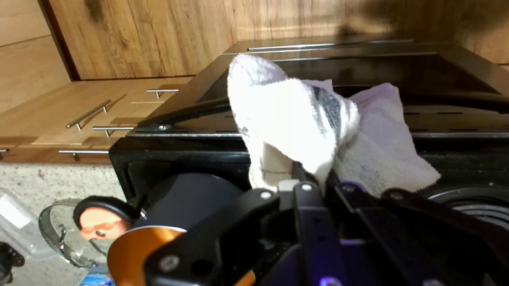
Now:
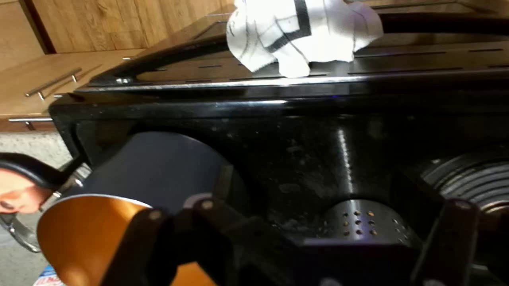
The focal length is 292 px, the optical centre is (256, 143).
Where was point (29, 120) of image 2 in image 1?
[76, 152]
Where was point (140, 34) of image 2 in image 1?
[158, 64]
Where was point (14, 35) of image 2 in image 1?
[46, 66]
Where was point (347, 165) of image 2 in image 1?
hidden
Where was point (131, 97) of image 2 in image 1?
[173, 143]
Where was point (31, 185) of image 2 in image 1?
[119, 219]
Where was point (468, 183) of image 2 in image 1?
hidden
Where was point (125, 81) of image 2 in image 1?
[166, 127]
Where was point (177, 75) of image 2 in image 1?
[208, 124]
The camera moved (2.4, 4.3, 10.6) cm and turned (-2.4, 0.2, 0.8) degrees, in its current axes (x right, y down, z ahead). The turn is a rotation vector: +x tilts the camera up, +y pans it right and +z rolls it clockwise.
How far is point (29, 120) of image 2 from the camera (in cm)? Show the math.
Same point in image 1: (76, 152)
Lens distortion: small
With the camera's turn undone = (76, 152) rotated by (2.4, -0.2, -0.8) degrees = (75, 142)
Disparity in x = 75 - 29 = 46 px
Pixels from centre = 75 - 256 = -181 px
Depth = (focal length × move right - pixels from centre × move ahead) / disparity = (292 × 2.4 - (-181) × 10.6) / 46 = (700.8 - (-1918.6)) / 46 = 2619.4 / 46 = 56.9 cm
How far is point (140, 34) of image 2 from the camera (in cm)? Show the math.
Same point in image 1: (158, 64)
Lens distortion: small
With the camera's turn undone = (158, 64) rotated by (2.4, -0.2, -0.8) degrees = (154, 52)
Disparity in y = 52 - 34 = 18 px
Pixels from centre = 52 - 143 = -91 px
Depth = (focal length × move down - pixels from centre × move ahead) / disparity = (292 × 4.3 - (-91) × 10.6) / 18 = (1255.6 - (-964.6)) / 18 = 2220.2 / 18 = 123.3 cm
